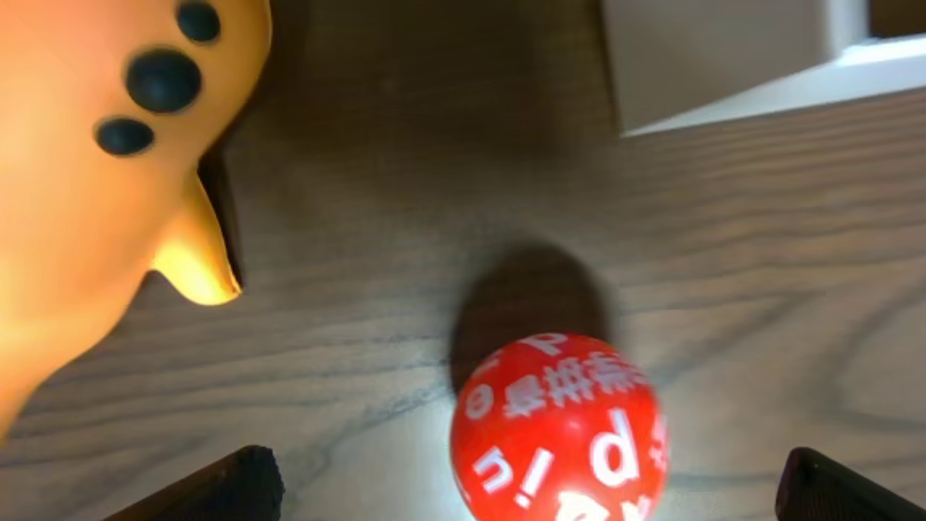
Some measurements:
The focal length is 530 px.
Tell me how the hand must move, in its own frame, to be at the yellow toy at x=131, y=71. (Unit: mm)
Answer: 74 mm to the left, 66 mm up, 37 mm forward
sideways offset the red toy at x=557, y=425 vs gripper
(Unit: mm)
Answer: 10 mm to the right
How far ahead of the fingertips, in the direction they point, is the red toy at x=557, y=425 (mm)?
Answer: Roughly 28 mm
